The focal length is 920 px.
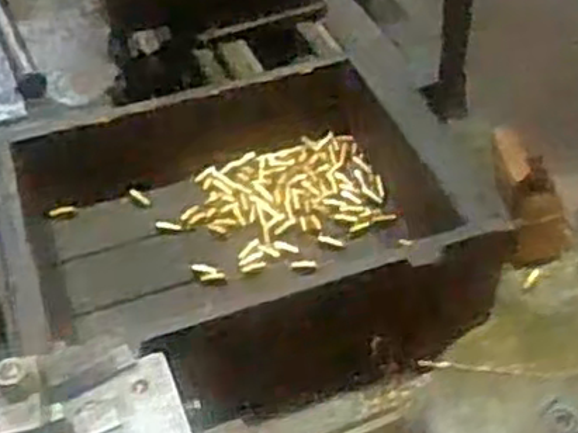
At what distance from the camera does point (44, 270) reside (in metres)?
0.930

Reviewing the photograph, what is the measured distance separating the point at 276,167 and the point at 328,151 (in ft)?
0.192

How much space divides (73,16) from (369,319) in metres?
0.542

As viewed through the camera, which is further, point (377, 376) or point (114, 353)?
point (377, 376)

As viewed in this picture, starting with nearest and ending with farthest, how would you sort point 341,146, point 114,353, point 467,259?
point 114,353 → point 467,259 → point 341,146

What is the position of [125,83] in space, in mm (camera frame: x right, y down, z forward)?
(-173, -141, 990)

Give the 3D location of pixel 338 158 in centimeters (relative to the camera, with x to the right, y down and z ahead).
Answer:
(5.3, -6.2, 98.4)

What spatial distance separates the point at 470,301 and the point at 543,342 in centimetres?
13.9

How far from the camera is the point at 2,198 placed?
2.734ft

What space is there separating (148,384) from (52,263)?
14.02 inches

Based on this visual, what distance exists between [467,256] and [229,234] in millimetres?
252

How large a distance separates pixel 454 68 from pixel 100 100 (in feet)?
1.258

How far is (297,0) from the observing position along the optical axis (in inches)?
41.23

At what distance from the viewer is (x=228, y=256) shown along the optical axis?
90.9 cm

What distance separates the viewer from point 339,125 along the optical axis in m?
1.068

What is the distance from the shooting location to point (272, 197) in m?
0.955

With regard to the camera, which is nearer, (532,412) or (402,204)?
(532,412)

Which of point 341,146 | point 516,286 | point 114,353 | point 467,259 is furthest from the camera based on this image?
point 341,146

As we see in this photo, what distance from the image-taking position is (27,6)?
3.620 feet

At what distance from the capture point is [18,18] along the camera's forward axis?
108.2 cm

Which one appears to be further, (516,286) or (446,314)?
(516,286)

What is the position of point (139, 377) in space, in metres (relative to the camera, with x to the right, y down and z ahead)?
(-0.097, 0.105, 0.615)

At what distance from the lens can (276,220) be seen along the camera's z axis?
3.057ft
